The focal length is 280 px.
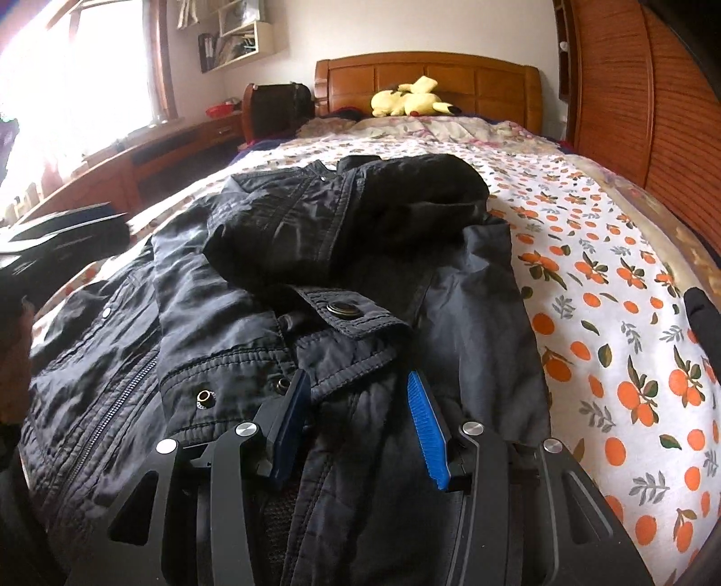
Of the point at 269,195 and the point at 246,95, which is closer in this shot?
the point at 269,195

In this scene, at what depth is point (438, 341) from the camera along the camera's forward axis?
0.493ft

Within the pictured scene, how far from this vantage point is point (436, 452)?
0.075m

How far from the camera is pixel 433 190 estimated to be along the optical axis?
256 millimetres

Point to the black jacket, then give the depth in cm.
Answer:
(315, 280), 17.4 cm

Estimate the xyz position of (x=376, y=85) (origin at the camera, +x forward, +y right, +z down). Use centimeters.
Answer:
(133.9, 10.3, -139.7)

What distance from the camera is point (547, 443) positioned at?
6.4cm

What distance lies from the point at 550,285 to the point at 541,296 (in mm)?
27

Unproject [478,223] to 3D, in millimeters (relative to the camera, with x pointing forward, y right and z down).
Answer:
(229, 108, -76)

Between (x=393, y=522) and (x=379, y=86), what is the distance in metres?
1.938

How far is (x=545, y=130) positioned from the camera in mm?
1226

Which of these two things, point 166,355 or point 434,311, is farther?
point 434,311

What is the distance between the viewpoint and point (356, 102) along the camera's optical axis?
1.428m

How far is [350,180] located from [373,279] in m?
0.095

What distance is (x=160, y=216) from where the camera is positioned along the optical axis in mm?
456

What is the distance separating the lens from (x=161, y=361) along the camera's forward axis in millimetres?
131

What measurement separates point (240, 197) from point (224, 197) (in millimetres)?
38
